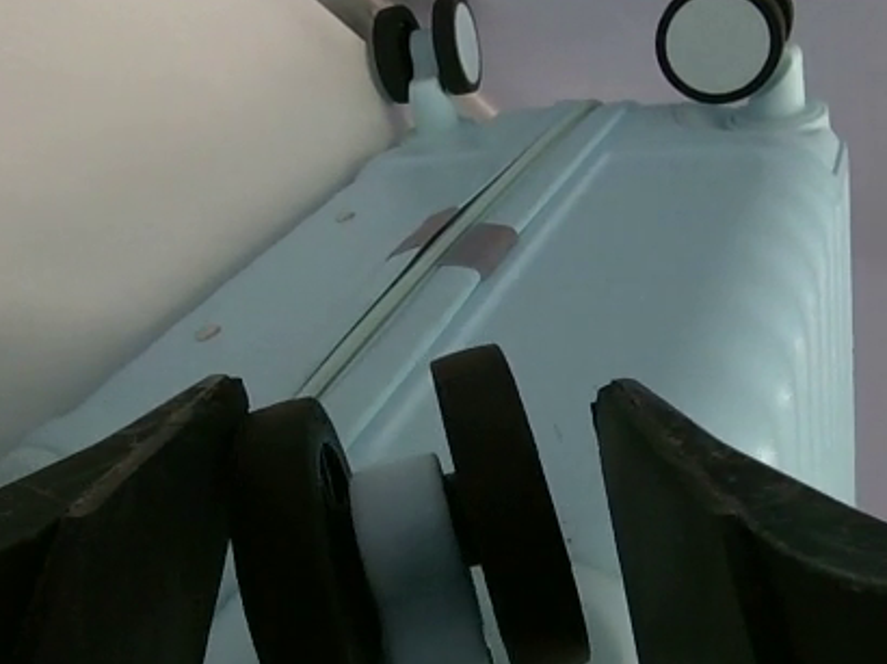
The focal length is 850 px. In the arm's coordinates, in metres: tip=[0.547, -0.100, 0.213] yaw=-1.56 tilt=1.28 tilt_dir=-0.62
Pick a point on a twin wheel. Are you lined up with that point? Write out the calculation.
Twin wheel: at (310, 563)
Spot straight below the gripper: (422, 383)
Offset right in the picture ≈ -0.030 m
Offset up in the picture ≈ -0.023 m
Picture right, in the arm's axes = (cos(yaw), sin(yaw)) = (cos(-1.56), sin(-1.56)) = (0.011, -1.000)
Picture up, in the arm's axes = (-sin(yaw), cos(yaw)) = (1.000, 0.011)
Move = offset right × picture right + offset up × picture up = -0.030 × (0.011, -1.000) + (-0.023) × (1.000, 0.011) = (-0.023, 0.030) m
Target = tip + move = (0.547, -0.100) + (-0.023, 0.030) = (0.524, -0.070) m
Length of the move = √((-0.023)² + 0.030²) = 0.038 m
Lined up (within 0.02 m)? 0.038 ≥ 0.02, so no
